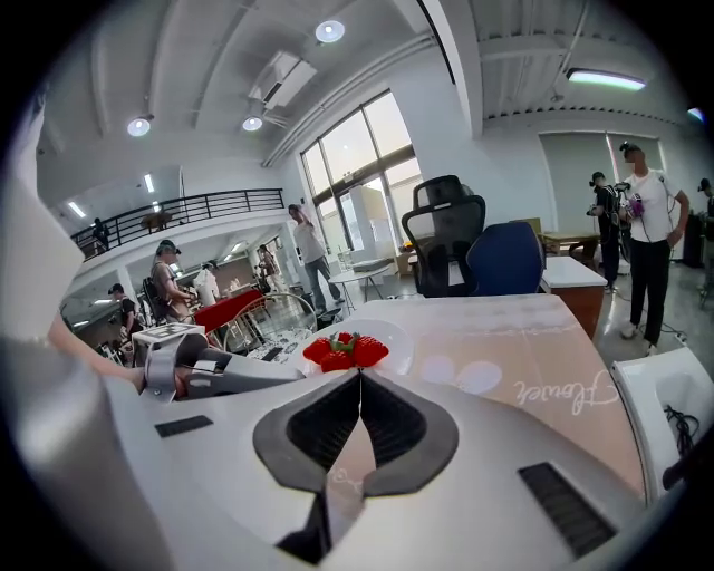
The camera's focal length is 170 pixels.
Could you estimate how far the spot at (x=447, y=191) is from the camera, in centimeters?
about 81.8 centimeters
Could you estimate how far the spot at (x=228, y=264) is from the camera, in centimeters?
about 511.9 centimeters
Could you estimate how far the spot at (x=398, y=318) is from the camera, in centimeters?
about 47.3 centimeters
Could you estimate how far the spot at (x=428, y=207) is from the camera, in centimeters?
about 88.8 centimeters
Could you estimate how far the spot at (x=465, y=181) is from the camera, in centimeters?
about 250.7 centimeters
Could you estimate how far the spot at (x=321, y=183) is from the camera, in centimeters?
about 459.1 centimeters
